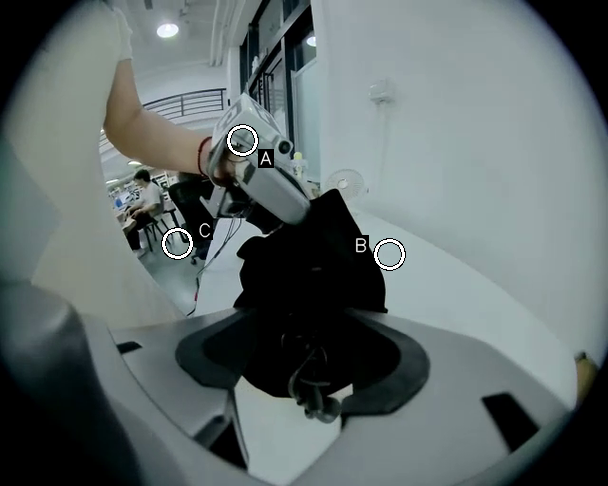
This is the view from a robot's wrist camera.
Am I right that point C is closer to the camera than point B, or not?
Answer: No
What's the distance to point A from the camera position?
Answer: 13.0 cm
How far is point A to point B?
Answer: 38.0 cm
